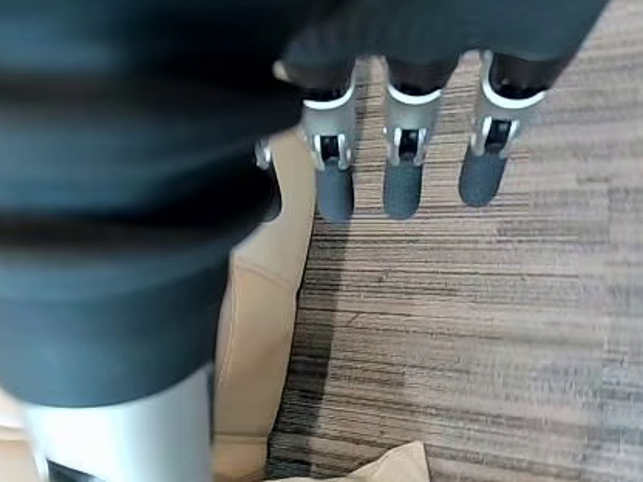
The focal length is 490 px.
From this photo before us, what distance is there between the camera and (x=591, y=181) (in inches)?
23.93

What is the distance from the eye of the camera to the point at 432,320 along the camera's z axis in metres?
0.616

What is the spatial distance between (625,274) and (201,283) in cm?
61.4

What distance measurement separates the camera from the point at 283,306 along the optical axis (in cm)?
64.0

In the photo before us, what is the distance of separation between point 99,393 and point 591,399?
589 millimetres

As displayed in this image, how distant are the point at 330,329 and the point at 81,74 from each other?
0.632 meters

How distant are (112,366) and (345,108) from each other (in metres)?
0.090

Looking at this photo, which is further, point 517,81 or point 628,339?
point 628,339

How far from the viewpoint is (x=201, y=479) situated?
83 mm

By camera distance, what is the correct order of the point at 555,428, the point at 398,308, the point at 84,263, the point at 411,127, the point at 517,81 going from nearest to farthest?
the point at 84,263 → the point at 517,81 → the point at 411,127 → the point at 555,428 → the point at 398,308

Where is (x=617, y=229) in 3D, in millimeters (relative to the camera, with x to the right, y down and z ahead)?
(340, -11, 579)

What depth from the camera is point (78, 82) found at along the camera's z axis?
0.045 m

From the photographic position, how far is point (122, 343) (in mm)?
60

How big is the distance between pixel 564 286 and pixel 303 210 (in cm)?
34.5

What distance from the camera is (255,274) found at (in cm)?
56.0

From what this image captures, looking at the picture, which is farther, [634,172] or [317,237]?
[317,237]

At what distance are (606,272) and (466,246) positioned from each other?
0.158 meters

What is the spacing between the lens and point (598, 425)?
517 mm

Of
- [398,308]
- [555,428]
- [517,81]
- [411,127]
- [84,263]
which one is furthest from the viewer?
[398,308]

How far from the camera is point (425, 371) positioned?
59.6cm

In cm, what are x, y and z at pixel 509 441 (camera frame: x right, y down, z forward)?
(21.6, 22.9, 53.8)

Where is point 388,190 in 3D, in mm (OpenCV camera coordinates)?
(26, -18, 192)

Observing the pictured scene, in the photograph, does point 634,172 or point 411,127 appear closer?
point 411,127
